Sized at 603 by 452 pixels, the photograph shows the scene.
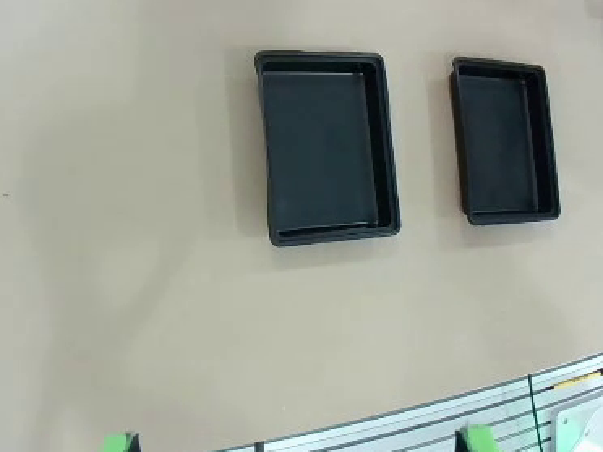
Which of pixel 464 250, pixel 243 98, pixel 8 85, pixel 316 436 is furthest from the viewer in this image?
pixel 316 436

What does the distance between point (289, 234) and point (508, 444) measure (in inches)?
21.37

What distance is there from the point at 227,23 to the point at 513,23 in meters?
0.367

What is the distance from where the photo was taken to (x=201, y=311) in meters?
0.556

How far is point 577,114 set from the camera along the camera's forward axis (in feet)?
2.350

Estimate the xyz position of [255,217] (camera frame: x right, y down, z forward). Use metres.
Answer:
(-0.045, -0.008, 0.574)

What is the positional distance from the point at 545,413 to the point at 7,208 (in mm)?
821

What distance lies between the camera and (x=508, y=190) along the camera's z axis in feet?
2.207

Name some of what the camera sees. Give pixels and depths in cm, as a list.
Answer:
- counter (72, 226): 51.8 cm

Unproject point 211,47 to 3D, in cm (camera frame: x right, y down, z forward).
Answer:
(-9.0, -18.0, 56.4)

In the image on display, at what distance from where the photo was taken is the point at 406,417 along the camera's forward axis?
775 mm

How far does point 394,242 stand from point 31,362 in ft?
1.287

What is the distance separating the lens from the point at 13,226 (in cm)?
50.0

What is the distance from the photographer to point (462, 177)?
0.643 metres

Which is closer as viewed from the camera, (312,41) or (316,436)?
(312,41)

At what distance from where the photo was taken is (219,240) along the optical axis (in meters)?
0.563

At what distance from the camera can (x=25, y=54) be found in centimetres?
50.5

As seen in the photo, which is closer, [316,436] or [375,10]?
[375,10]
